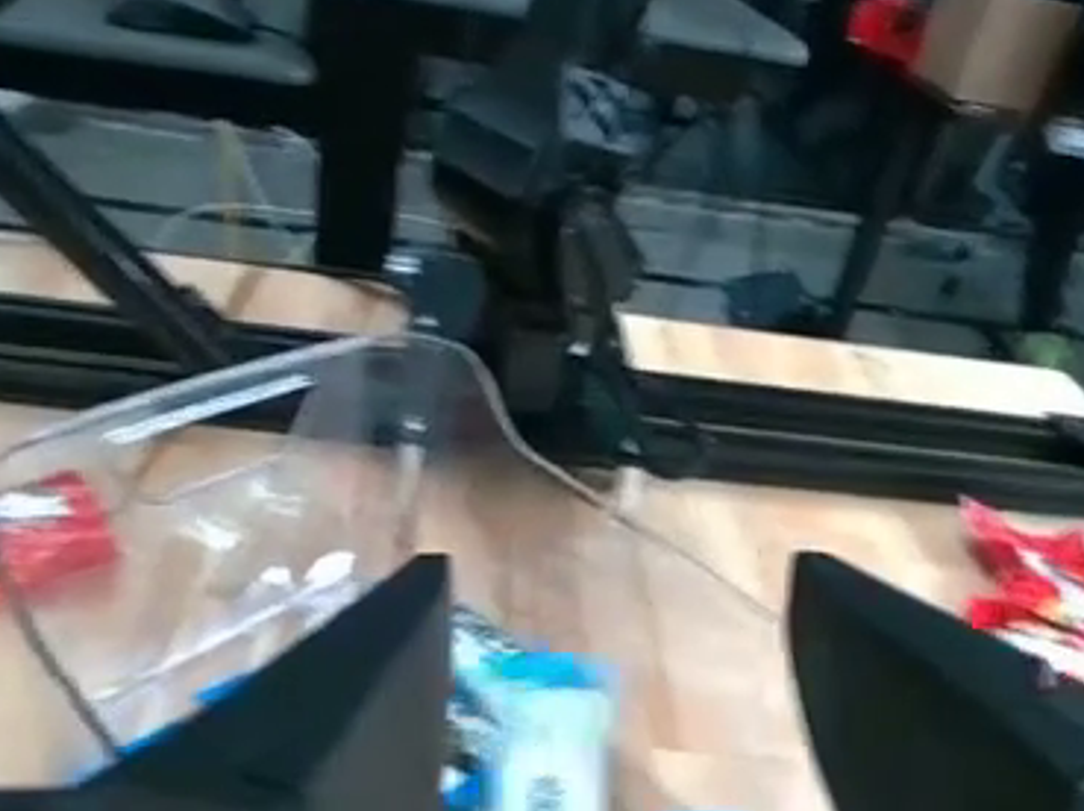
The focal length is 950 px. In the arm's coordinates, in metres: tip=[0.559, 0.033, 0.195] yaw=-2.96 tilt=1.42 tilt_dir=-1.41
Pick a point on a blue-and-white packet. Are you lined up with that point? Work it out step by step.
Blue-and-white packet: pixel (542, 780)
Going straight down, the gripper lands: below the picture
Offset right in the picture ≈ 0.017 m
Offset up in the picture ≈ 0.121 m
Picture right, in the arm's axes = (cos(yaw), sin(yaw)) = (cos(-2.96), sin(-2.96)) = (-0.984, -0.181)
Picture up, in the arm's axes = (-sin(yaw), cos(yaw)) = (0.181, -0.984)
Move = offset right × picture right + offset up × picture up = 0.017 × (-0.984, -0.181) + 0.121 × (0.181, -0.984) = (0.005, -0.122) m
Goal = tip + move = (0.559, 0.033) + (0.005, -0.122) = (0.564, -0.089) m
Distance to move = √(0.005² + (-0.122)²) = 0.122 m
Lined up (within 0.02 m)? 0.122 ≥ 0.02, so no
